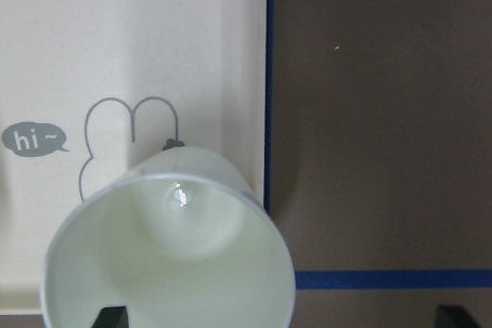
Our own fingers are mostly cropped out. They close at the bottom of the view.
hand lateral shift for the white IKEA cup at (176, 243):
0.047 m to the left
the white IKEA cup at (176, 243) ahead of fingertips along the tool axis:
0.078 m
